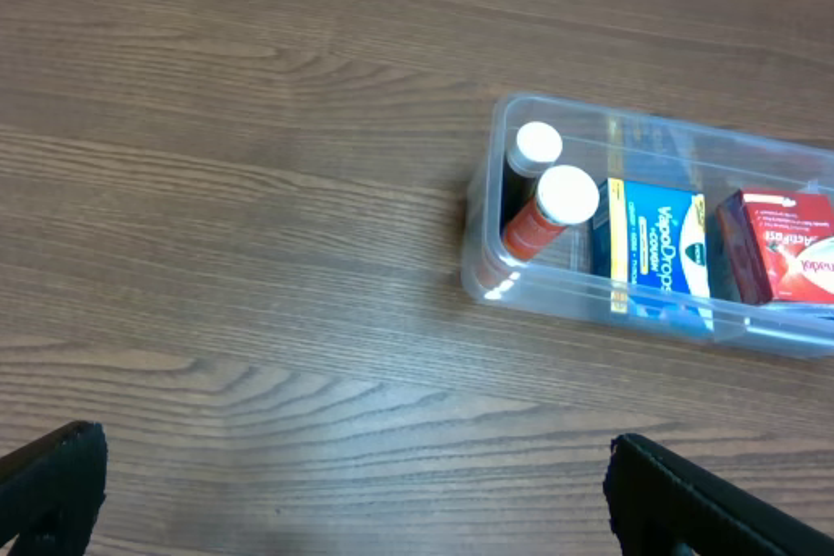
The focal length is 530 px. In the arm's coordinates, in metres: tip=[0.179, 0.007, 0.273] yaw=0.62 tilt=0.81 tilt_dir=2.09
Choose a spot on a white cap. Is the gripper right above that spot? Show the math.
White cap: at (566, 189)
Going straight down, the gripper lands at: (305, 455)
Gap right in the picture ≈ 0.133 m
Gap up in the picture ≈ 0.140 m
Picture right, in the arm's axes = (cos(yaw), sin(yaw)) = (cos(0.62), sin(0.62)) = (0.814, 0.581)
Picture up, in the arm's axes = (-sin(yaw), cos(yaw)) = (-0.581, 0.814)
Move = gap right × picture right + gap up × picture up = 0.133 × (0.814, 0.581) + 0.140 × (-0.581, 0.814) = (0.027, 0.191) m
Target = tip + move = (0.179, 0.007) + (0.027, 0.191) = (0.206, 0.198) m
Distance to move = √(0.027² + 0.191²) = 0.193 m
Lined up (within 0.02 m)? 0.193 ≥ 0.02, so no
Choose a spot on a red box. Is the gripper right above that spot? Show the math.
Red box: at (792, 264)
Going straight down, the gripper lands at: (305, 455)
Gap right in the picture ≈ 0.332 m
Gap up in the picture ≈ 0.129 m
Picture right, in the arm's axes = (cos(yaw), sin(yaw)) = (cos(0.62), sin(0.62)) = (0.814, 0.581)
Picture up, in the arm's axes = (-sin(yaw), cos(yaw)) = (-0.581, 0.814)
Move = gap right × picture right + gap up × picture up = 0.332 × (0.814, 0.581) + 0.129 × (-0.581, 0.814) = (0.195, 0.298) m
Target = tip + move = (0.179, 0.007) + (0.195, 0.298) = (0.374, 0.305) m
Distance to move = √(0.195² + 0.298²) = 0.356 m
Lined up (within 0.02 m)? 0.356 ≥ 0.02, so no
